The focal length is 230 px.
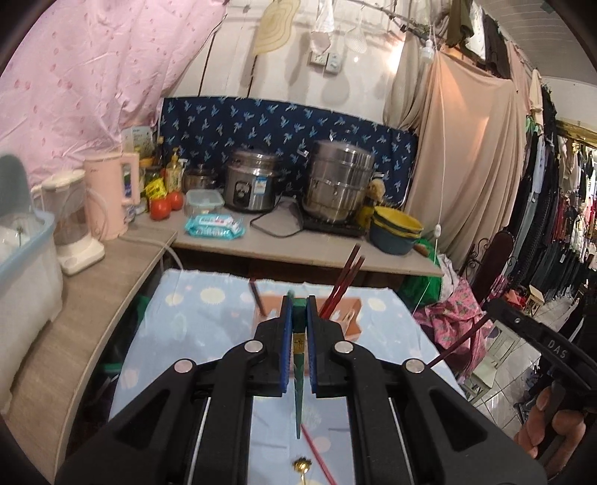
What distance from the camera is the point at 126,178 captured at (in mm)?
526

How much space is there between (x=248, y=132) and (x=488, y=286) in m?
1.622

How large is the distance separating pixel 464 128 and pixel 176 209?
1543 millimetres

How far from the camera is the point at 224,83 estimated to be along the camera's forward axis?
1003mm

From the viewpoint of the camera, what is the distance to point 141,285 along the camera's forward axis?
466 mm

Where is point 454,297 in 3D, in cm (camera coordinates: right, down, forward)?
(80.6, 28.9, 96.6)

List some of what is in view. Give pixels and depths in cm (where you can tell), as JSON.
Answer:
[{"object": "green chopstick", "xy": [297, 377]}, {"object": "tablecloth", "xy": [194, 321], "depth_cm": 41.8}, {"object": "pink utensil basket", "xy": [353, 317]}]

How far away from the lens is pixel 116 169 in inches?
18.25

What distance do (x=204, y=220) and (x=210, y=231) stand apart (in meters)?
0.054

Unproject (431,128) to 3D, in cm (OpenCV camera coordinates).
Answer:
(72.2, -62.1, 99.1)

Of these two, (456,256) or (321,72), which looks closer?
(321,72)

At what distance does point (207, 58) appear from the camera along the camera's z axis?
90.9 centimetres

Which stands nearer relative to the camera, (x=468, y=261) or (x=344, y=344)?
(x=344, y=344)

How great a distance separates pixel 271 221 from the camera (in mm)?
939

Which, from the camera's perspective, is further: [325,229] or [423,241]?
[423,241]

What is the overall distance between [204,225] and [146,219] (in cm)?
26.9

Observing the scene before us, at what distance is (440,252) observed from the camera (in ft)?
4.399

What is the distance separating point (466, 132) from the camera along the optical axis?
0.947 m
